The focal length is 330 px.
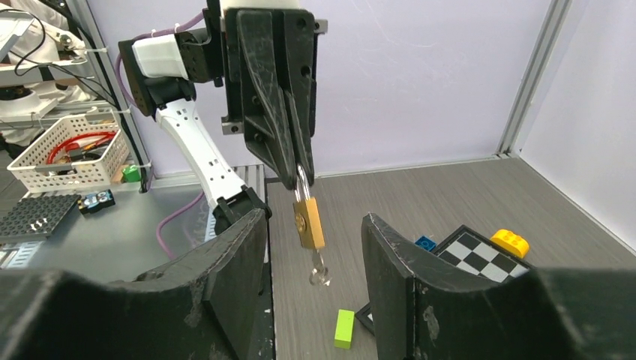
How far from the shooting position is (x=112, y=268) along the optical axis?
0.613m

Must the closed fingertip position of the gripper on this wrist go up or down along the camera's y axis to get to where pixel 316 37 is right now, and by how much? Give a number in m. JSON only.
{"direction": "up", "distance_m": 0.121}

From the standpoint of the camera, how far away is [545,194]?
780 mm

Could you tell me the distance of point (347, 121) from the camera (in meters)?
0.858

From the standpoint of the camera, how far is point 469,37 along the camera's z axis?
0.768 m

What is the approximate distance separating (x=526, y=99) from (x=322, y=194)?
0.616m

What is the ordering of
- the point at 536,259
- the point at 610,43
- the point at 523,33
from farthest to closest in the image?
the point at 523,33 > the point at 610,43 > the point at 536,259

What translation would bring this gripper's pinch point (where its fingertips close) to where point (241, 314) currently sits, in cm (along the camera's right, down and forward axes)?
(-2.1, 2.5, -4.9)

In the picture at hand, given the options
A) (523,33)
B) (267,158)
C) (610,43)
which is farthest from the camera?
(523,33)

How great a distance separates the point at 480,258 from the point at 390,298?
597 millimetres

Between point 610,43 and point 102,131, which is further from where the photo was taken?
point 102,131

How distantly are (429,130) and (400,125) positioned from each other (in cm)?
9.0

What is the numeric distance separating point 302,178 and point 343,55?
0.620 metres

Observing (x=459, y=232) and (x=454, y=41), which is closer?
(x=459, y=232)

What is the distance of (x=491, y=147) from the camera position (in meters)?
0.984

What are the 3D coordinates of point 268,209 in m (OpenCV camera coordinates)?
(-0.092, 0.051, 0.578)

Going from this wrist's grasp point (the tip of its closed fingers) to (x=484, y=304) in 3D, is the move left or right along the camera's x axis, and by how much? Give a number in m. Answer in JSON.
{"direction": "right", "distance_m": 0.026}

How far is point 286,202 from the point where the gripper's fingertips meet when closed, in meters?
0.626

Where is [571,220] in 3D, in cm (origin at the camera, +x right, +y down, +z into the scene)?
(55.4, 8.8, 70.7)

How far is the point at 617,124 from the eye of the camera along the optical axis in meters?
0.661

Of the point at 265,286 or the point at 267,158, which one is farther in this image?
the point at 265,286

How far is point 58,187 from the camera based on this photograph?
2.629 ft

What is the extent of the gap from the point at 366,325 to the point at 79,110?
50.24 inches

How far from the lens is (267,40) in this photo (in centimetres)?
21.8

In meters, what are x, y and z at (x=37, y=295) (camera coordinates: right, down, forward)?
(-0.029, 0.012, 0.033)

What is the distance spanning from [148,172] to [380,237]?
33.17 inches

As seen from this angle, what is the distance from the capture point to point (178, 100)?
1.807 ft
